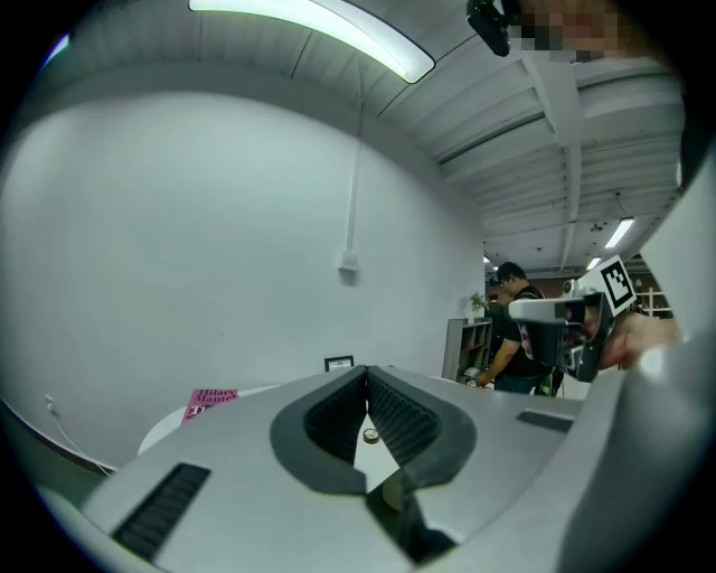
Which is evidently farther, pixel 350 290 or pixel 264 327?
pixel 350 290

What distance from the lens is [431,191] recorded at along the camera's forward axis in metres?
1.30

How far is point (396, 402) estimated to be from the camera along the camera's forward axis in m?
0.07

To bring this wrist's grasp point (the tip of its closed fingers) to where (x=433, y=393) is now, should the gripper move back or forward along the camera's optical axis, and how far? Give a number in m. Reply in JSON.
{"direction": "back", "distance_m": 0.042}

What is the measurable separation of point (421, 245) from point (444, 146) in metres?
1.08

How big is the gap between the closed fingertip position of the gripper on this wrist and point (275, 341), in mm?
673

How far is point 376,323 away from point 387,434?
2.828 feet

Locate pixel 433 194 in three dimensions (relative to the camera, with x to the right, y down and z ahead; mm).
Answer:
(650, -807, 1319)

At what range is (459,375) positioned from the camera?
4.705 ft

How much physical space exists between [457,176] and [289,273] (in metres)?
1.77

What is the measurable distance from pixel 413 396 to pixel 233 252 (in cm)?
75.0

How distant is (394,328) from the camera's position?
3.277ft

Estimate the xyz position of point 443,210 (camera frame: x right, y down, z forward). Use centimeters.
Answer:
(77.1, -68.7, 139.4)

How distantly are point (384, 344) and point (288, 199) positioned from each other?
914 millimetres

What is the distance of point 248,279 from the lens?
603 millimetres

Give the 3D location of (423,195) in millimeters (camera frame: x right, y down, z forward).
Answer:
(516, -733, 1232)

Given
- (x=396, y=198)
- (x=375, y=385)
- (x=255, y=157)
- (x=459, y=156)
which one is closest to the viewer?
(x=375, y=385)

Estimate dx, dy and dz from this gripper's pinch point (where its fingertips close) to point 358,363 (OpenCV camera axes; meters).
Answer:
(-0.015, 0.363, 0.743)

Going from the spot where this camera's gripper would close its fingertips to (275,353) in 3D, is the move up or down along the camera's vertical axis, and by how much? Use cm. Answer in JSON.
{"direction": "down", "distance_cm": 23.4}

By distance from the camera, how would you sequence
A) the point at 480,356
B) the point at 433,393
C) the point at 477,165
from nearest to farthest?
the point at 433,393, the point at 477,165, the point at 480,356

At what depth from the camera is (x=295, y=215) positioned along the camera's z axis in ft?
2.33

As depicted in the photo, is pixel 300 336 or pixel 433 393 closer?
pixel 433 393

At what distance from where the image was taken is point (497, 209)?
204.8 centimetres

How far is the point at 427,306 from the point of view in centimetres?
118.3

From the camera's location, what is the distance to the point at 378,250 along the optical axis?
954 millimetres

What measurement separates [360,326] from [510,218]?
10.256 ft

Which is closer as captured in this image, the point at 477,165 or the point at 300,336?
the point at 300,336
